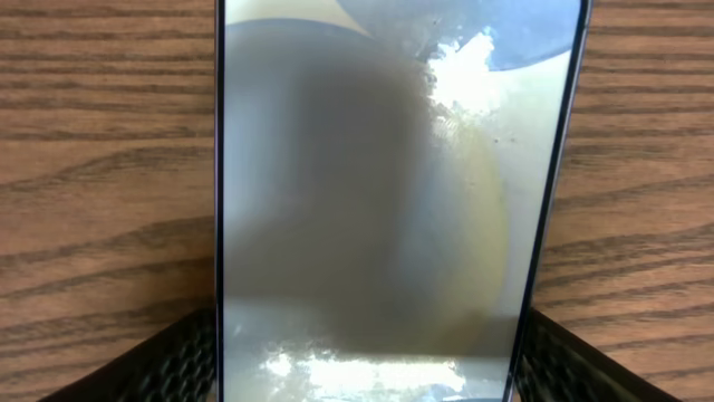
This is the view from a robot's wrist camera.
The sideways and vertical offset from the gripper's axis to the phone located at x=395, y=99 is 9 mm right and 58 mm up.
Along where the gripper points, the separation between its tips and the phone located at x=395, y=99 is 6 mm.
